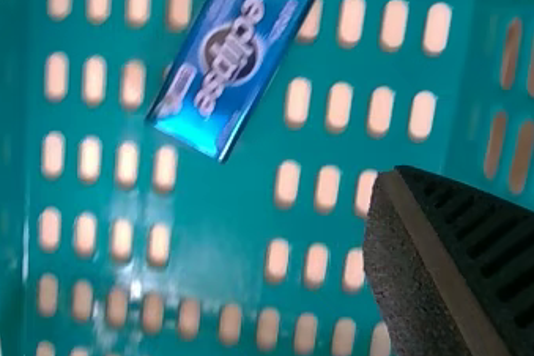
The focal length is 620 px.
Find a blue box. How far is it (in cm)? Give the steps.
Pixel: (248, 21)
Edge pixels: (187, 36), (270, 81)
Apparent span = √((270 - 187)² + (81 - 36)²) = 94 px
True span ≈ 3.8 cm
Distance from the camera = focal length · true span / apparent span = 620 · 3.8 / 94 = 25.1 cm
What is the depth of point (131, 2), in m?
0.270
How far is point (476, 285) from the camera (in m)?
0.084
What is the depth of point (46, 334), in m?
0.310
